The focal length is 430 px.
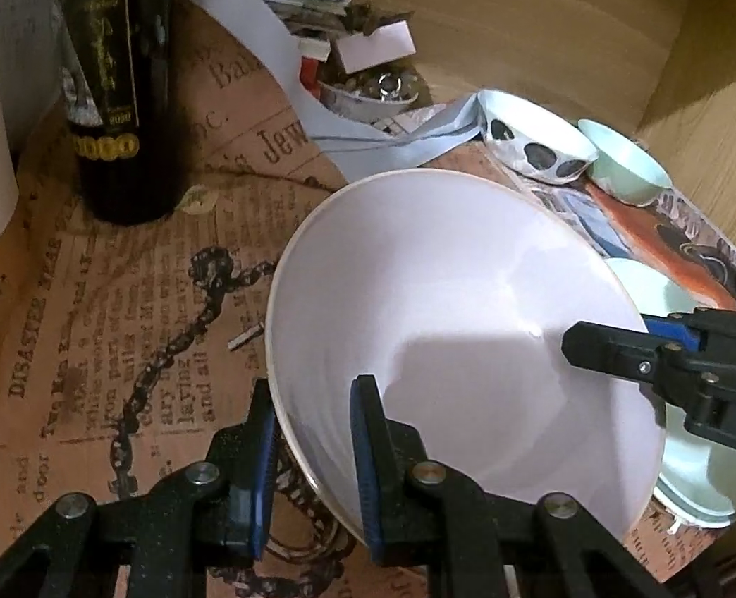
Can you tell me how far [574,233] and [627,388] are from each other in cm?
7.3

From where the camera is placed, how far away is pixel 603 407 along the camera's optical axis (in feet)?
0.516

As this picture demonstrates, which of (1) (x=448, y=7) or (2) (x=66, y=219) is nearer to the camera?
(2) (x=66, y=219)

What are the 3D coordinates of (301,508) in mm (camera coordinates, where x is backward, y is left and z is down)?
(-147, 23, 78)

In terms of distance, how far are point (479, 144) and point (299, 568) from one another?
420 millimetres

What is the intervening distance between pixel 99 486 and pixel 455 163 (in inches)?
14.61

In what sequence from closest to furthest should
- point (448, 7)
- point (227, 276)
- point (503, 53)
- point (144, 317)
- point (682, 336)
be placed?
point (682, 336)
point (144, 317)
point (227, 276)
point (448, 7)
point (503, 53)

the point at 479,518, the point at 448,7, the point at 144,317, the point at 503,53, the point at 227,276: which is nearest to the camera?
the point at 479,518

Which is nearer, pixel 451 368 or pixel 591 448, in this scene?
pixel 591 448

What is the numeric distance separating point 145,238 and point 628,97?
65.2cm

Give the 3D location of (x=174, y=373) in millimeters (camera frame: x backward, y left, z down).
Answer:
(-170, 82, 33)

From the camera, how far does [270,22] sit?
253mm

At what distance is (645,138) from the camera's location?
0.538m

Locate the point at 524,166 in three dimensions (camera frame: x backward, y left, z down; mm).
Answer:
(-395, -157, -128)

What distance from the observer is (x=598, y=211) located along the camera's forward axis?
0.414 m

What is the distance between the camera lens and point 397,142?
36.2 centimetres

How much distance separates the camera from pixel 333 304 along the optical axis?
0.512ft

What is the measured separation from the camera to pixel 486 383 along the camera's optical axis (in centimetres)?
18.1

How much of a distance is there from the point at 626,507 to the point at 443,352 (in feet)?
0.332

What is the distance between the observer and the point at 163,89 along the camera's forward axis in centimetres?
20.3

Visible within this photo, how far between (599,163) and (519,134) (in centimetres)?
14.4

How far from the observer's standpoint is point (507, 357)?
188mm
